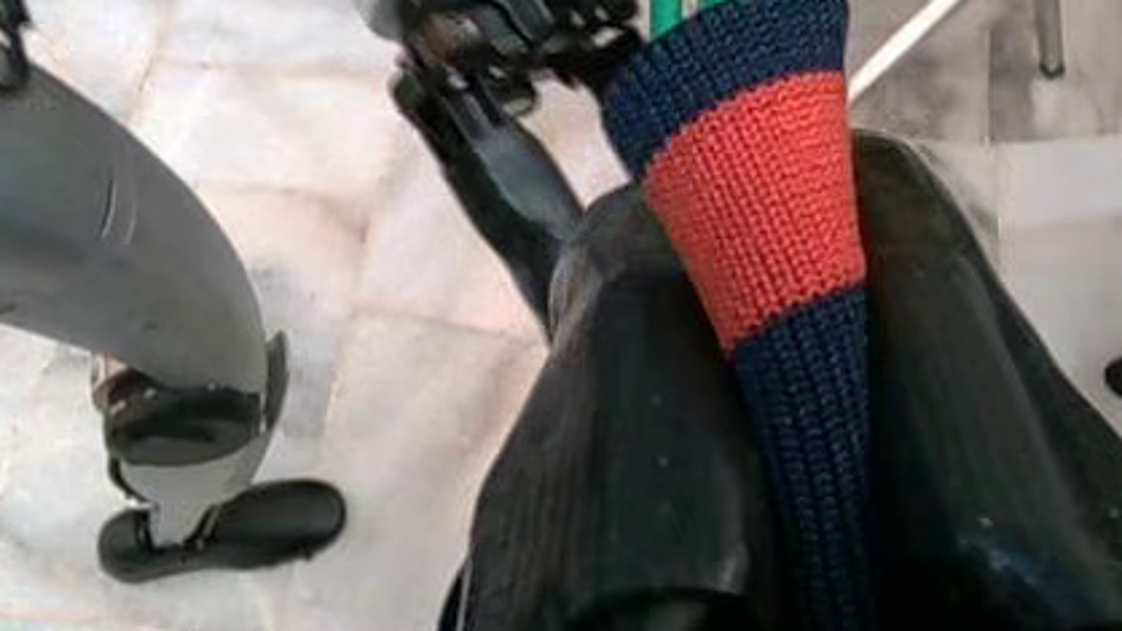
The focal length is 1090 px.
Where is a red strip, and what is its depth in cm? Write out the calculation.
Position in the image: (752, 189)
Edges: (729, 103), (826, 294)
Size in pixels = √((826 - 729)² + (294 - 103)²) = 214 px
Physical size ≈ 1.2 cm
Distance from the camera = focal length · physical size / size in pixels = 1090 · 1.2 / 214 = 6.1 cm
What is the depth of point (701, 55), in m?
0.064
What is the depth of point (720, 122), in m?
0.063
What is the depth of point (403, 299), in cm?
100.0
